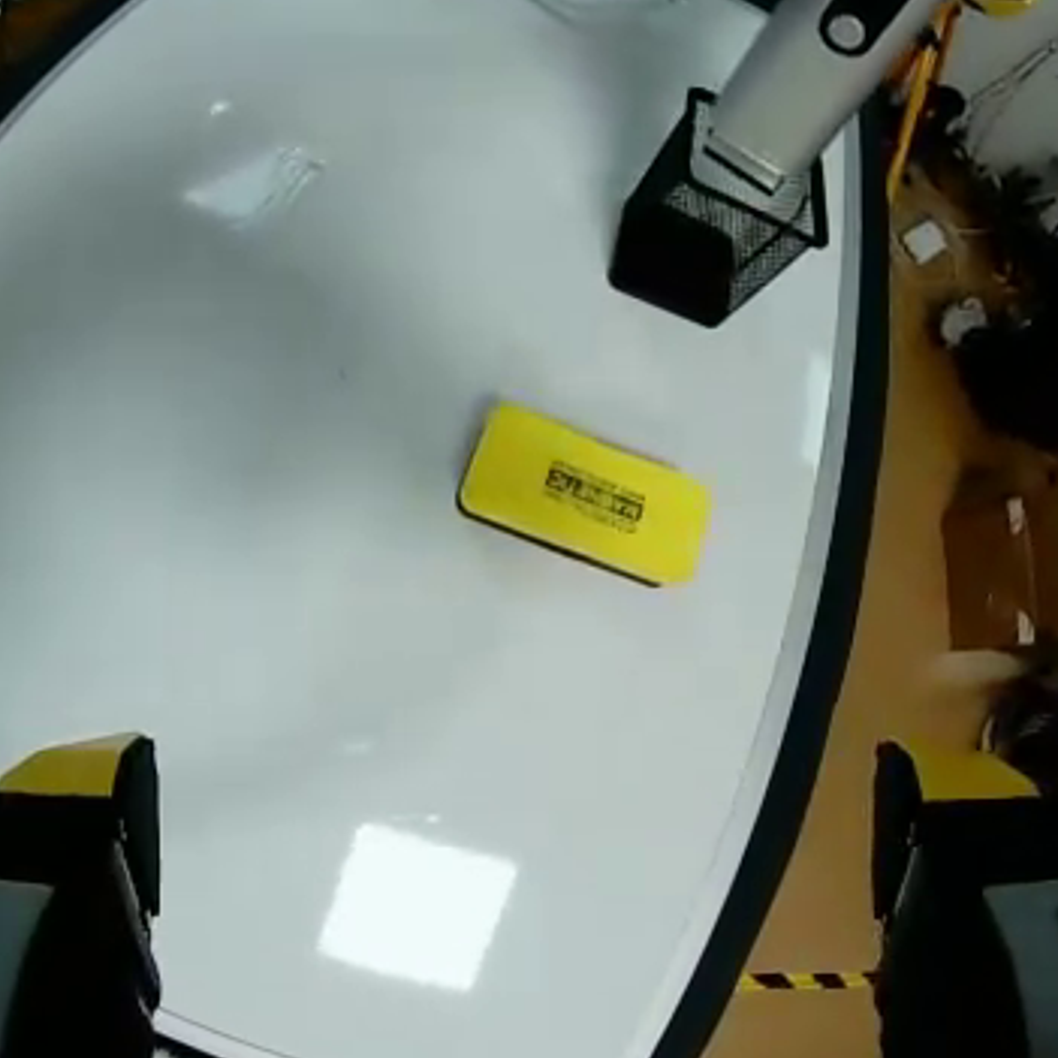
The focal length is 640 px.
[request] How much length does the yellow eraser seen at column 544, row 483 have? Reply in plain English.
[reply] I make the yellow eraser seen at column 544, row 483 about 4.3 inches.
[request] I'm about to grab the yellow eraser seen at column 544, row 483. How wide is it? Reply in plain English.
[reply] It's about 2.0 inches across.
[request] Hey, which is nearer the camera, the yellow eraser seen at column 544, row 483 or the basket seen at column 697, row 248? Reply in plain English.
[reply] The yellow eraser is closer.
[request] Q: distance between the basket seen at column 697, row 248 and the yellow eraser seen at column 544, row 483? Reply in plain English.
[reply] Estimated: 7.0 inches.
